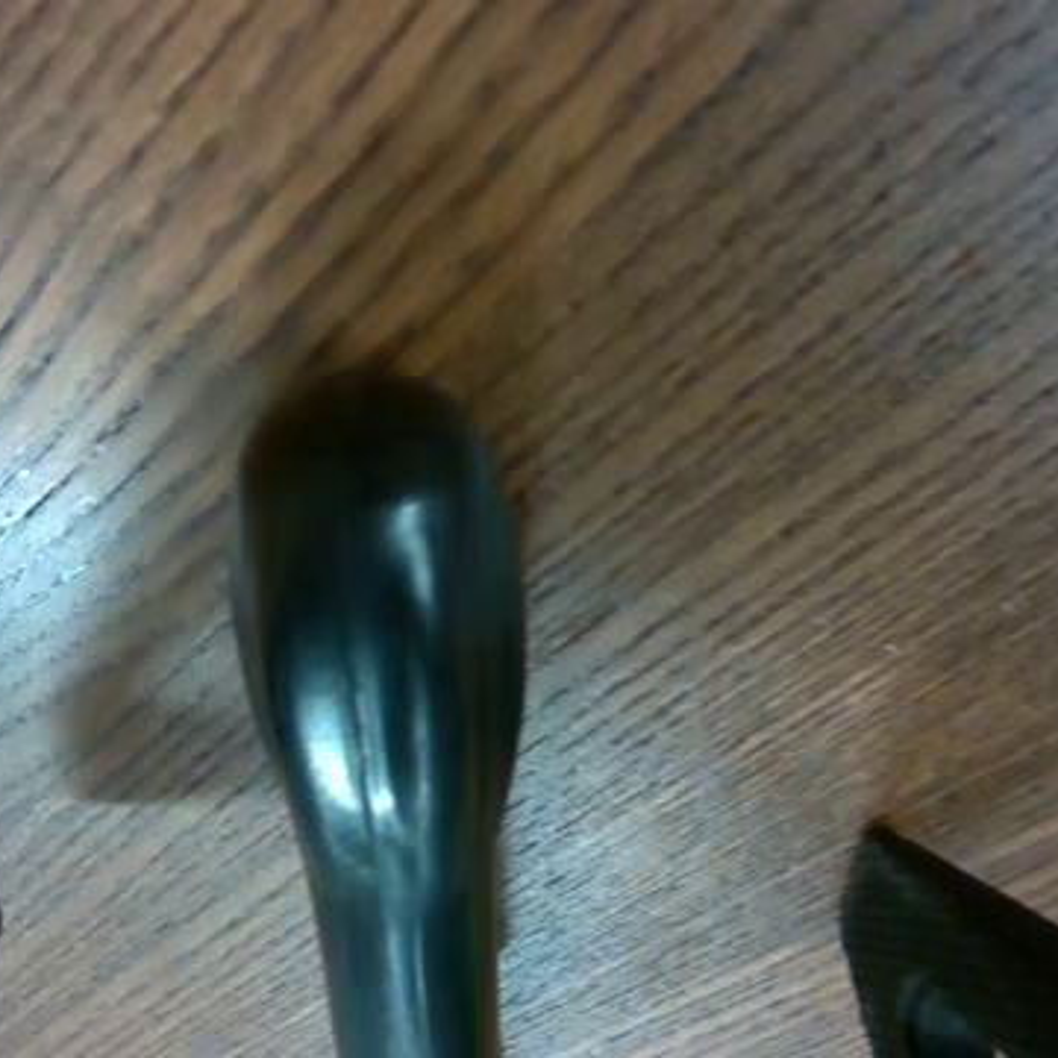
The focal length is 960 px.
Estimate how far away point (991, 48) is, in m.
0.065
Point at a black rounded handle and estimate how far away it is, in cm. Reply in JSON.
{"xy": [377, 548], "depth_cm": 7.1}
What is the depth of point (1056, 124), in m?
0.066
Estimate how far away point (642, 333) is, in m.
0.076
